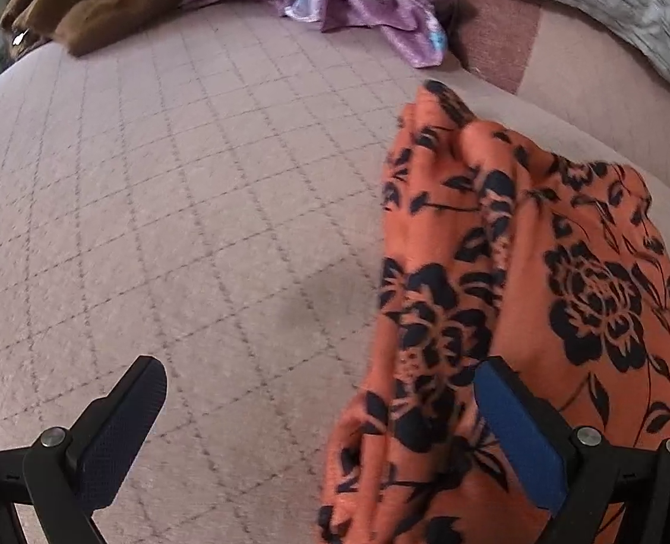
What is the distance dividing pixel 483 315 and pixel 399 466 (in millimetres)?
69

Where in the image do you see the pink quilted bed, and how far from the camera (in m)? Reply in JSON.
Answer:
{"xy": [141, 232], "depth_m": 0.171}

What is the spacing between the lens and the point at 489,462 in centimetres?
10.0

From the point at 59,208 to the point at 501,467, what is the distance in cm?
25.0

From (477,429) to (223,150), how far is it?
206mm

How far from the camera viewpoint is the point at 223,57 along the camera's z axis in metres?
0.283

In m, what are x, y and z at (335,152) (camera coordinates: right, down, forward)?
(0.001, -0.079, 0.232)

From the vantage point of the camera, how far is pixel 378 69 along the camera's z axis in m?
0.310

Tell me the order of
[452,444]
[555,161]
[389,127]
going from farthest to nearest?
[389,127]
[555,161]
[452,444]

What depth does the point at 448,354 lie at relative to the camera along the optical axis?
130 mm

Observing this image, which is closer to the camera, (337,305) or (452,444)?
(452,444)

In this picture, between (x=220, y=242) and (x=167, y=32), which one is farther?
(x=167, y=32)

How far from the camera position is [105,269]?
0.511 feet

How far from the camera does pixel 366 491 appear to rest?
0.105 meters

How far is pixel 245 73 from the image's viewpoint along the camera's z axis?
0.271 metres

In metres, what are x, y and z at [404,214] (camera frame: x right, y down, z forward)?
(0.031, -0.026, 0.162)

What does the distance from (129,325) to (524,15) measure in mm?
520

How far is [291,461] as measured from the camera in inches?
5.07
